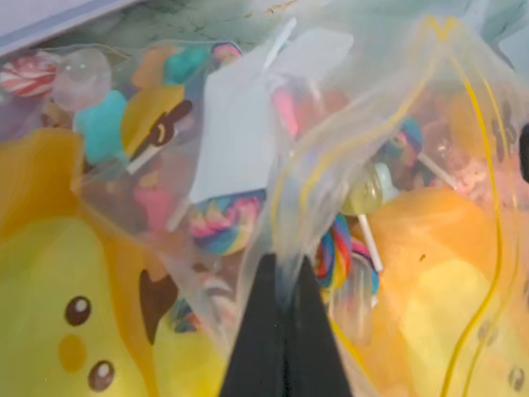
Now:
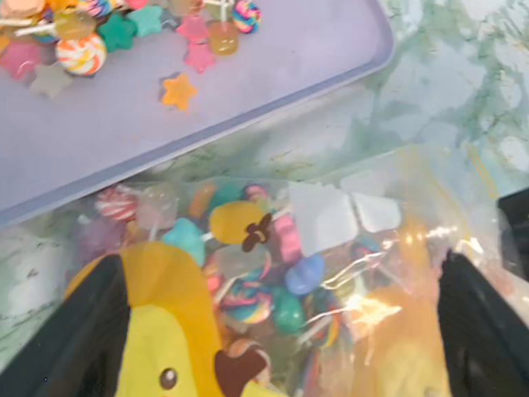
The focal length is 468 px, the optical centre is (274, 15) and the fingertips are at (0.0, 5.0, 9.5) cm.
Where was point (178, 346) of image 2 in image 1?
[91, 267]
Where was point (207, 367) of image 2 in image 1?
[130, 295]
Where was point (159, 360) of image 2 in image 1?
[59, 289]
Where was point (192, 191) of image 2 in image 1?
[140, 58]
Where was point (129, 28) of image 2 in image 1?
out of view
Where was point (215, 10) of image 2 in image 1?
out of view
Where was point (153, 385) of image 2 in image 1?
[53, 320]
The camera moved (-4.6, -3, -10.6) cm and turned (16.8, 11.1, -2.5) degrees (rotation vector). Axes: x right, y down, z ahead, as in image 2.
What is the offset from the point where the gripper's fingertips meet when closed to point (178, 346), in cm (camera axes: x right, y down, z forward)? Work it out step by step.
In image 1: (91, 267)
Lens distortion: small
Corrected for the turn = (91, 267) rotated by (-16.8, -11.1, 2.5) degrees = (-113, 523)
Parallax in x = -113 - 178 = -291 px
Pixels from centre = -113 - 274 = -387 px
Depth = (focal length · move right - pixels from centre · move ahead) / parallax = (468 · (-4.6) - (-387) · (-10.6)) / (-291) = (-2152.8 - 4102.2) / (-291) = -6255 / (-291) = 21.5 cm
Right of the camera ≈ -4.4 cm
Down from the camera ≈ 14.3 cm
Offset = (right, down, depth) - fingertips = (-4.4, 14.3, 21.5) - (0.0, 5.0, 9.5) = (-4.4, 9.3, 12.0) cm
Is that point where the fingertips would close? no
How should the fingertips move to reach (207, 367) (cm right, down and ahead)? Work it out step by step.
In image 1: (130, 295)
Lens distortion: small
Corrected for the turn = (130, 295) rotated by (-16.8, -11.1, 2.5) degrees = (-61, 566)
Parallax in x = -61 - 207 = -268 px
Pixels from centre = -61 - 274 = -335 px
Depth = (focal length · move right - pixels from centre · move ahead) / parallax = (468 · (-4.6) - (-335) · (-10.6)) / (-268) = (-2152.8 - 3551) / (-268) = -5703.8 / (-268) = 21.3 cm
Right of the camera ≈ -3.1 cm
Down from the camera ≈ 15.0 cm
Offset = (right, down, depth) - fingertips = (-3.1, 15.0, 21.3) - (0.0, 5.0, 9.5) = (-3.1, 10.0, 11.8) cm
Is that point where the fingertips would close? no
